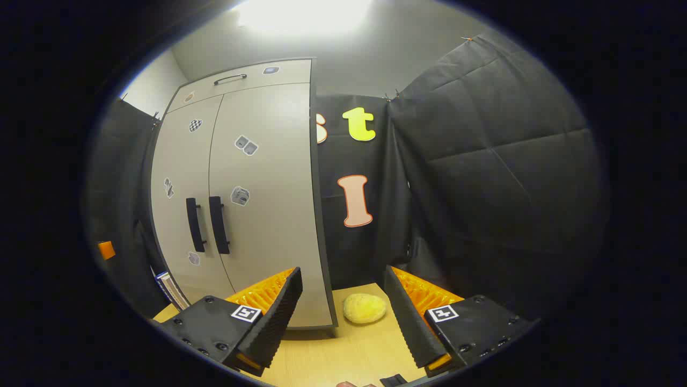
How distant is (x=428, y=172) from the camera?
76.3cm

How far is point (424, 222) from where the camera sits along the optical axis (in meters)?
0.842

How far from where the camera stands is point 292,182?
0.363 metres

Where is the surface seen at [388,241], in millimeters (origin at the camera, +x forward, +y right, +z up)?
(955, 253, -289)

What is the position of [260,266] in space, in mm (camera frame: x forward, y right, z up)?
(347, -204, -185)

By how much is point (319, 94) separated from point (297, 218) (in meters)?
1.019

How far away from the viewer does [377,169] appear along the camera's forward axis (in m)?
0.983

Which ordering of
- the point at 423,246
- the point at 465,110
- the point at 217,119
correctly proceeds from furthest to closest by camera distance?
the point at 423,246 > the point at 465,110 > the point at 217,119

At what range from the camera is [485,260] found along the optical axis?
457 mm

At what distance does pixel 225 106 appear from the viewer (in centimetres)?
32.1

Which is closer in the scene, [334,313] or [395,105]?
[334,313]

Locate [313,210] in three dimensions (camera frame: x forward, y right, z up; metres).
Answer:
(0.373, -0.071, -0.033)

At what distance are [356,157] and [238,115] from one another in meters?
0.712

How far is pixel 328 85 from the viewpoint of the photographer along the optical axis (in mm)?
984

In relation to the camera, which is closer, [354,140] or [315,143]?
[315,143]

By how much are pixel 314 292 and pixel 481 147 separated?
754 millimetres

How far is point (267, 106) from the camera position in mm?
347

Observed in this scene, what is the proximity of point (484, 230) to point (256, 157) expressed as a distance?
0.768 metres

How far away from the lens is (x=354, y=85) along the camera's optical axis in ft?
3.374

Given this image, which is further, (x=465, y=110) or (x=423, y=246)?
(x=423, y=246)

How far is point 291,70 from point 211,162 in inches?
14.59

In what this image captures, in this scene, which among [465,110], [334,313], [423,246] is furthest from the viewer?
[423,246]

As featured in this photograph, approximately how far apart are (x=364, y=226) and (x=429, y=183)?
1.442 feet
